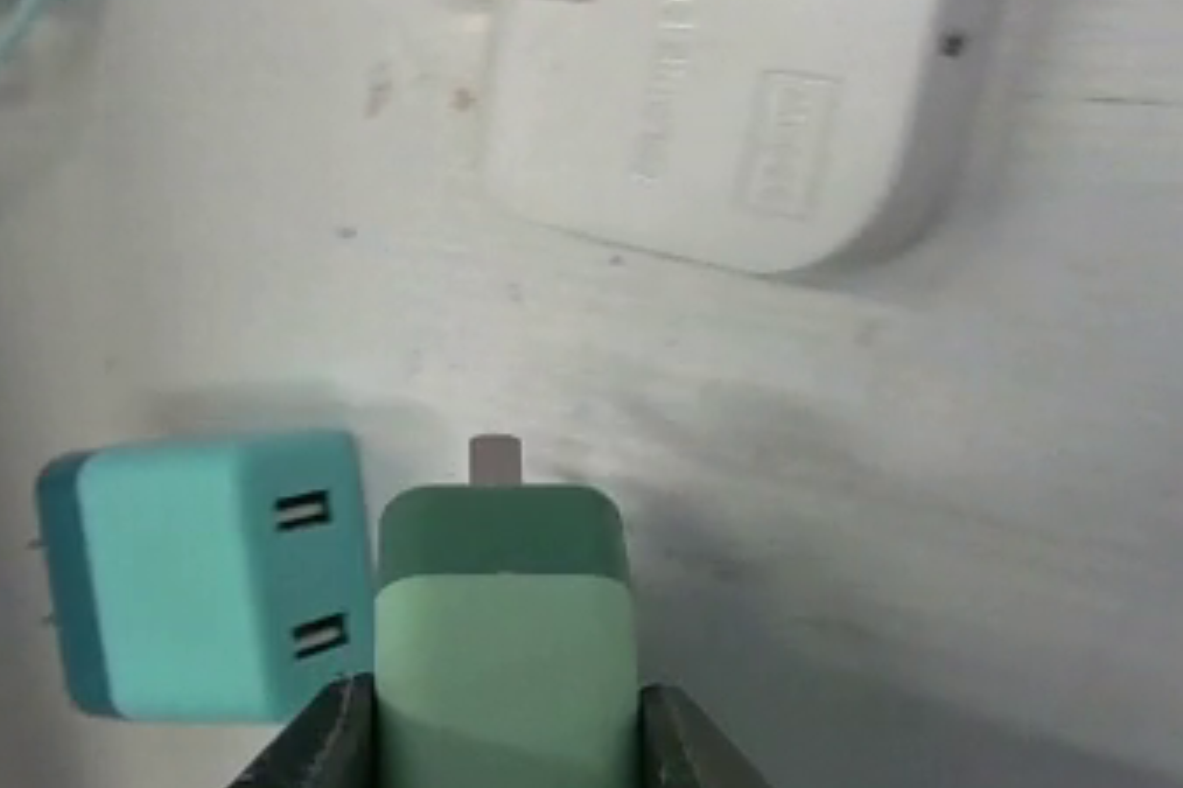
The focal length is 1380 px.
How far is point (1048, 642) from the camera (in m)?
0.149
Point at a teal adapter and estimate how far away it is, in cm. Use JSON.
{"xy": [201, 576], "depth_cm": 18.9}
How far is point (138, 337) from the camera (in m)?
0.226
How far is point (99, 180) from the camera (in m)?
0.224
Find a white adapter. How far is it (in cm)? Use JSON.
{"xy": [761, 8], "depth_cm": 14.0}
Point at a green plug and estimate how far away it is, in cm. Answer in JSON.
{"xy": [505, 656], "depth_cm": 13.4}
